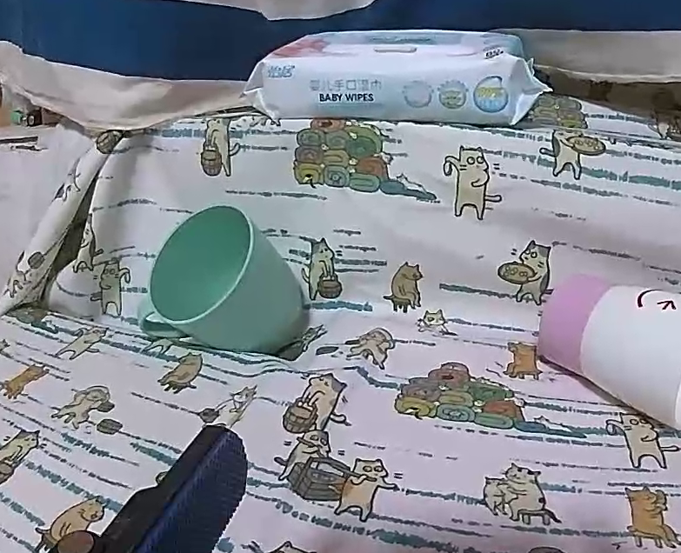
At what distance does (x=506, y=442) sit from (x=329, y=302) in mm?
194

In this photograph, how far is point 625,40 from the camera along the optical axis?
34.7cm

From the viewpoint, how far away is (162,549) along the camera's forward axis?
0.257ft

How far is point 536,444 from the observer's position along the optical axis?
0.263 m

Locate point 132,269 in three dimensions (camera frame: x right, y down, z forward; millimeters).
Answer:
(-182, -6, 441)

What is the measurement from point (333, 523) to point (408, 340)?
6.67 inches

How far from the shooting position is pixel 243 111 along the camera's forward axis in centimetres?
40.6

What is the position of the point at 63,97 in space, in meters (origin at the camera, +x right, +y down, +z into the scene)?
(-0.249, -0.149, 0.403)

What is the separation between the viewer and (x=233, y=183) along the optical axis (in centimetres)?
41.3

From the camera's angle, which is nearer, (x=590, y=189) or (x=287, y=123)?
(x=590, y=189)

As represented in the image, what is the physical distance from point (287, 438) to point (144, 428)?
8.6 cm

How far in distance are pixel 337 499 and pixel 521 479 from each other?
0.297ft

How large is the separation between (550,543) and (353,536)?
0.280 feet

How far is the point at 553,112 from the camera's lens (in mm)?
414

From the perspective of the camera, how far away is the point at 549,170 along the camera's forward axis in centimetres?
33.8

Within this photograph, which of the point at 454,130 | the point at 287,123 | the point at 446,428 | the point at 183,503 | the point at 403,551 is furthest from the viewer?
the point at 287,123

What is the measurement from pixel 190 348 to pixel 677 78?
42.4 cm

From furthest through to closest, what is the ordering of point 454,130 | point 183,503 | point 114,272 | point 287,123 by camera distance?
point 114,272 > point 287,123 > point 454,130 > point 183,503

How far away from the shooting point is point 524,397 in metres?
0.301

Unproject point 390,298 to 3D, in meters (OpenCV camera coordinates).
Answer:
(0.038, 0.017, 0.414)

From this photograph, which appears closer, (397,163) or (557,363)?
(557,363)

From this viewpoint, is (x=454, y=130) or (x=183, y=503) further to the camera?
(x=454, y=130)

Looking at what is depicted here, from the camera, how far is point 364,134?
37.2 cm
